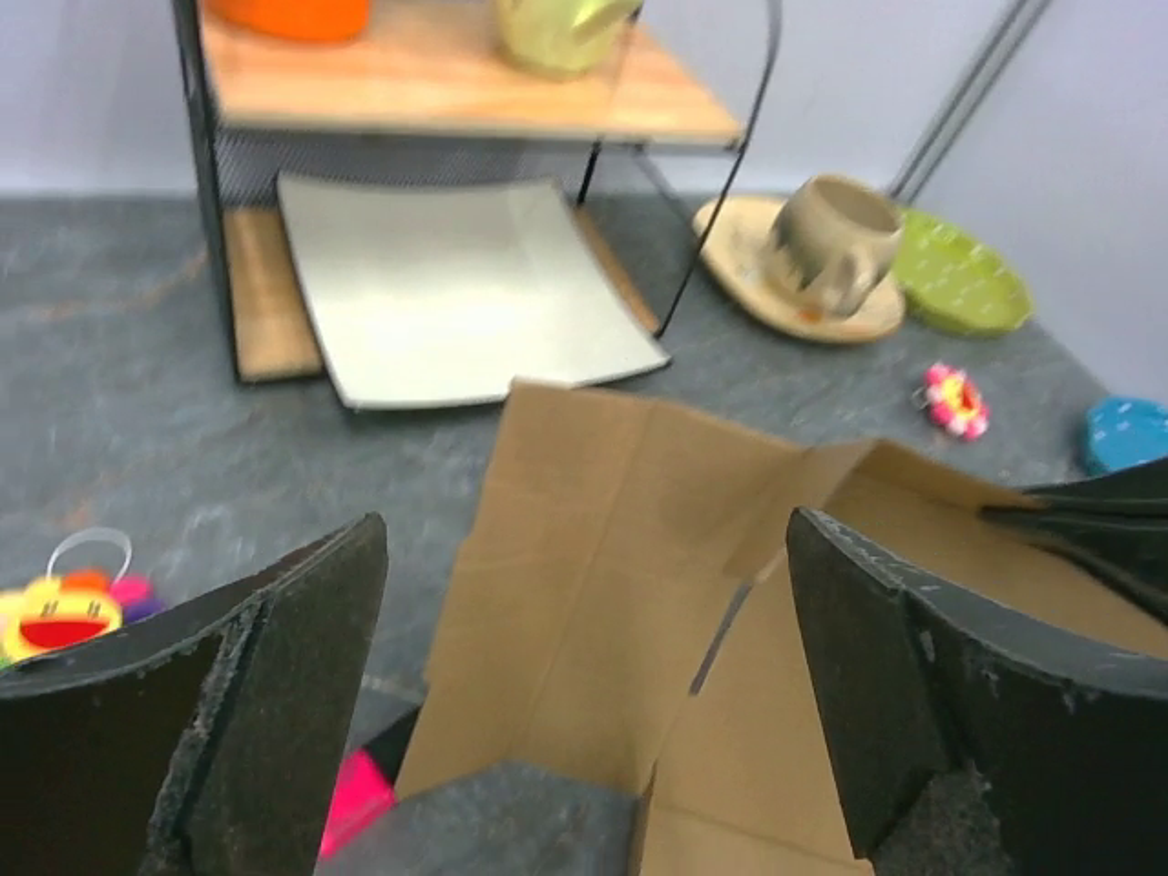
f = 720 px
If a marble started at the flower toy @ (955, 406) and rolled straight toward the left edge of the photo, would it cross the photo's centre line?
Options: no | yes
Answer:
yes
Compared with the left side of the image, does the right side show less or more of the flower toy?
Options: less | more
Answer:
more
